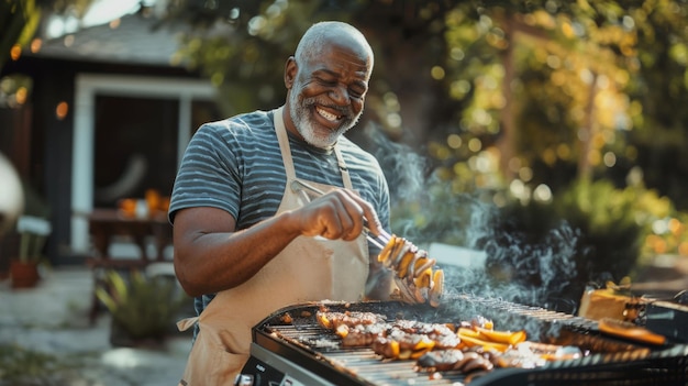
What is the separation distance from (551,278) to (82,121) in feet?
32.3

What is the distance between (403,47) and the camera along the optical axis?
6.66m

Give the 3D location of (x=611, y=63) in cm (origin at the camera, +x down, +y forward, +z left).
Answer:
(-150, 923, -310)

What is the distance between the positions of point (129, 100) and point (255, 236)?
37.1ft

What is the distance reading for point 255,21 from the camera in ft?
22.5

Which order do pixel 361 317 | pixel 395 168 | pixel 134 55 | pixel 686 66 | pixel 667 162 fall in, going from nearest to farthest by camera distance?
pixel 361 317
pixel 395 168
pixel 686 66
pixel 134 55
pixel 667 162

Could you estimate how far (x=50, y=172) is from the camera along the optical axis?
12016mm

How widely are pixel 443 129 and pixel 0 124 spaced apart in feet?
23.9

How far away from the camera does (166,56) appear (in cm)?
1181

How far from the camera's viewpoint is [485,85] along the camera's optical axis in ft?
48.8

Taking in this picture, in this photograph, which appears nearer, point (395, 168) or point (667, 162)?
point (395, 168)

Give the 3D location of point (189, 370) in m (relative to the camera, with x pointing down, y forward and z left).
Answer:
(0.55, 2.49, 0.48)

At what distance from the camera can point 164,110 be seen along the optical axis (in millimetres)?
12812

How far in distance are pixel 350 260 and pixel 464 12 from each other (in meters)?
2.94

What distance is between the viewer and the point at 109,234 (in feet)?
27.9

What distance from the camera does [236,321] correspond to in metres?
2.48

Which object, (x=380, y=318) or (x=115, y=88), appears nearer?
(x=380, y=318)

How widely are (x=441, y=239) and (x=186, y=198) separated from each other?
2635mm

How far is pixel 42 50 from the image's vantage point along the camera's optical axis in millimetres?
11281

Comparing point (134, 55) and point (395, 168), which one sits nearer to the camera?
point (395, 168)

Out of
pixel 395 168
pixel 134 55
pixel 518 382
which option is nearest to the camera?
pixel 518 382

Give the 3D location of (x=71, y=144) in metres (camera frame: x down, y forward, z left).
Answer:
(-0.73, 12.10, 4.13)

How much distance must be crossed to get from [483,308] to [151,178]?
11.5 m
